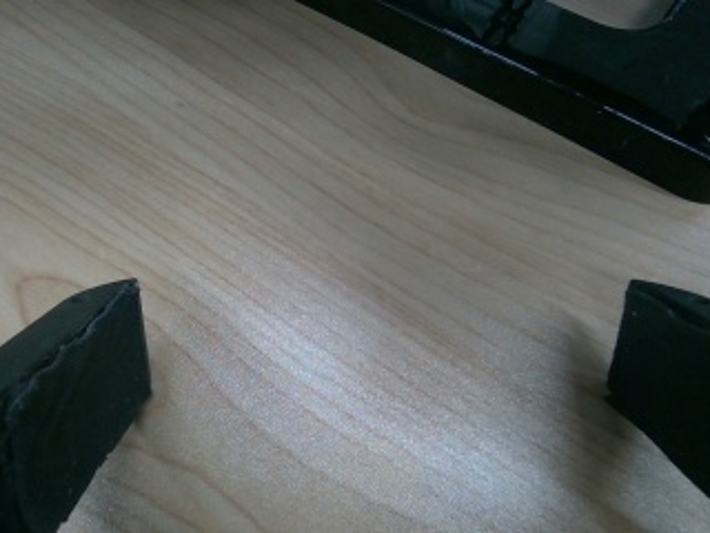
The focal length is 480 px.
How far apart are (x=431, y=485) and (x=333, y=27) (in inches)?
4.93

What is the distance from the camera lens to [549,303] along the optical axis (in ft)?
0.346

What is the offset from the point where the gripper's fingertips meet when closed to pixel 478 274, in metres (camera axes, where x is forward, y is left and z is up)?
(-0.005, -0.023, 0.007)

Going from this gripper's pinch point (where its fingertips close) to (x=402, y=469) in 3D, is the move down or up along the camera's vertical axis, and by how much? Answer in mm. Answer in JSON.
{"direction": "down", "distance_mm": 29}

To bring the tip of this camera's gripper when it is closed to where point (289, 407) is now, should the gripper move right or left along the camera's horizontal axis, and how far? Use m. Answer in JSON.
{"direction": "left", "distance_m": 0.017}

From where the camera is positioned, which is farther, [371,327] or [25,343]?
[371,327]

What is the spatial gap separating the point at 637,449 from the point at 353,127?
0.095m

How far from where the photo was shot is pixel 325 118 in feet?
0.415

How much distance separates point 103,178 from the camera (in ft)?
0.377

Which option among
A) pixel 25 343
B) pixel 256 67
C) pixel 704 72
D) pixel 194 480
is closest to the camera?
pixel 25 343

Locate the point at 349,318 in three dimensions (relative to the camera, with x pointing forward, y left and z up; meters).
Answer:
(0.102, 0.001, -0.011)

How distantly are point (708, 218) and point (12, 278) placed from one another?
160 millimetres

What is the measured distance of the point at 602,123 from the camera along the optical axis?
118 mm

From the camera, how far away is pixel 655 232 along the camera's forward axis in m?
0.115

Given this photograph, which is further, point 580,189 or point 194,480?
point 580,189

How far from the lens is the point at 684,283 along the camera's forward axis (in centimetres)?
10.9

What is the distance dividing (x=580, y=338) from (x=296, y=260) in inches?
2.46

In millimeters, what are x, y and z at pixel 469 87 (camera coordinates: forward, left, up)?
(133, -31, 49)

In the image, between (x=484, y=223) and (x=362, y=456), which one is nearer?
(x=362, y=456)

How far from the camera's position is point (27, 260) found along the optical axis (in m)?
0.104

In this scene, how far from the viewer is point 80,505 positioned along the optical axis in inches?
3.28

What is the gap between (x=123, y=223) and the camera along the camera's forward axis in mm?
110

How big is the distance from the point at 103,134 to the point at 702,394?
0.136 meters

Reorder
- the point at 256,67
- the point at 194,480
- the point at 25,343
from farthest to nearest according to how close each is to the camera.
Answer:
the point at 256,67 > the point at 194,480 > the point at 25,343

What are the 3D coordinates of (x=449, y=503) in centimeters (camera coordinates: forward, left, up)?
(8.7, -1.7, -4.3)

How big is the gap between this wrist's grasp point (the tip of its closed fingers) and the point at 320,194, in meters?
0.029

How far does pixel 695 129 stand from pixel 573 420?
2.83 inches
